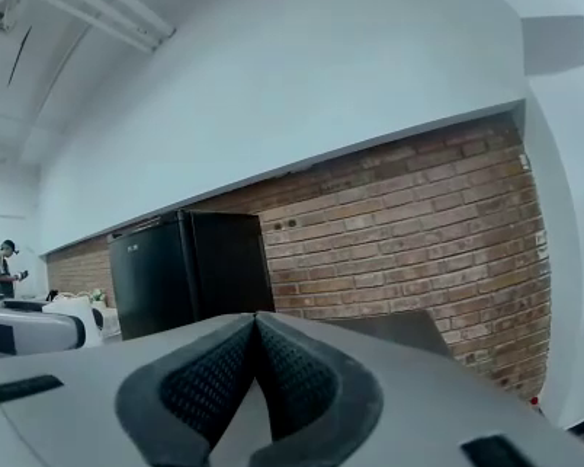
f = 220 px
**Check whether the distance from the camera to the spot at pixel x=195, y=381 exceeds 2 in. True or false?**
true

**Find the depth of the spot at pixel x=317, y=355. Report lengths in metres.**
It's 0.072 m away.

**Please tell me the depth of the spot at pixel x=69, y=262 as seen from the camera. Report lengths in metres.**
1.900 m or so.

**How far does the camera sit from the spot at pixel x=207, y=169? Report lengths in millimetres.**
Roughly 990 mm.

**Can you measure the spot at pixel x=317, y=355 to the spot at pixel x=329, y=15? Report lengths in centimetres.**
That's roughly 128.0 cm.

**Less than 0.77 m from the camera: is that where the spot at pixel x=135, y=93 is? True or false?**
false

